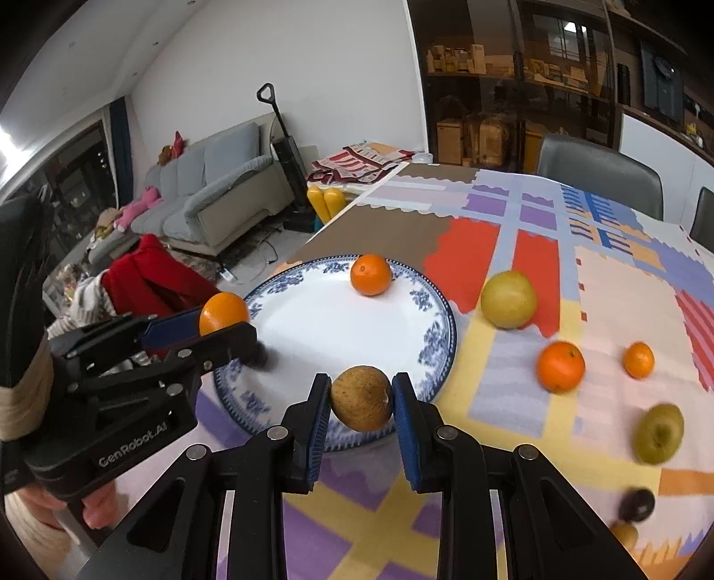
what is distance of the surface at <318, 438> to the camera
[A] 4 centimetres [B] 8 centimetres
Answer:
[B] 8 centimetres
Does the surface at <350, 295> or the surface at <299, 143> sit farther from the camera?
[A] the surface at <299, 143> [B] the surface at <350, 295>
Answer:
[A] the surface at <299, 143>
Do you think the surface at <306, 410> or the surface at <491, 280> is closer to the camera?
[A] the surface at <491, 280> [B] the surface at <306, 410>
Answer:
[B] the surface at <306, 410>
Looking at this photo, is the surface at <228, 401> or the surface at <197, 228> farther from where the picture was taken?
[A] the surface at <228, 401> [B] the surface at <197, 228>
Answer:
[B] the surface at <197, 228>
